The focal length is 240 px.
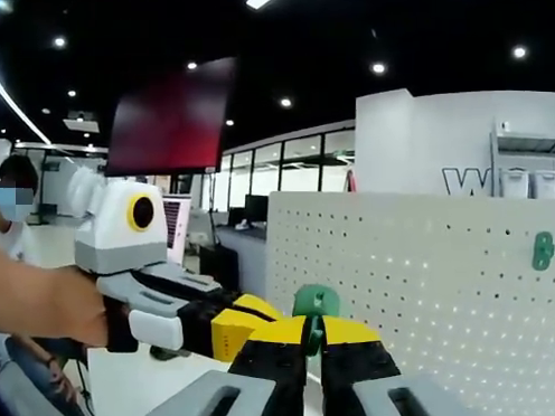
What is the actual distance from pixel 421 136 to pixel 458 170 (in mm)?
603

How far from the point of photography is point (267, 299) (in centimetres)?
49.2

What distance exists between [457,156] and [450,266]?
100.12 inches

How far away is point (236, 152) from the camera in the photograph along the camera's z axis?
6133 mm

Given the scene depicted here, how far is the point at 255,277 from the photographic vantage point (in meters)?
2.303

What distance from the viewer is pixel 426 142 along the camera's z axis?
225.2 centimetres

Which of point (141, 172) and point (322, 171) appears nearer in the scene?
point (141, 172)

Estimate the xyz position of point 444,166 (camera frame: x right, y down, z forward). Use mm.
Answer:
(1814, -472, 2095)

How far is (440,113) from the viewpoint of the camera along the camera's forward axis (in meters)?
2.113

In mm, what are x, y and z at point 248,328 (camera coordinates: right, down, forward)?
(-17, 63, 113)

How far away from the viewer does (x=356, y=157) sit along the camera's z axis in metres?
2.745

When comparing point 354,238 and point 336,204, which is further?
point 336,204

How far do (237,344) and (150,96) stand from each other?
2.900 ft

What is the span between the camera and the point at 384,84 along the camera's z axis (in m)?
2.596

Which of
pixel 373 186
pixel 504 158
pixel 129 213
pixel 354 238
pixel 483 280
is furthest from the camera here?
pixel 373 186

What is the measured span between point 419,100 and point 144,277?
313.6 centimetres

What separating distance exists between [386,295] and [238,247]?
232.9 centimetres

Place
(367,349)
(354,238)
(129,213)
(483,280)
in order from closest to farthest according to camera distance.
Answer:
(367,349)
(129,213)
(483,280)
(354,238)

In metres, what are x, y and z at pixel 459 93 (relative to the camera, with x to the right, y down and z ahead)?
(2.059, -1.375, 1.909)

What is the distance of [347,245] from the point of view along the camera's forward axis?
0.342 meters

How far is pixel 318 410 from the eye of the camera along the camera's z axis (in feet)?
0.949

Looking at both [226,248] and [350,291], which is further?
[226,248]

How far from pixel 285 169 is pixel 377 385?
15.644 feet
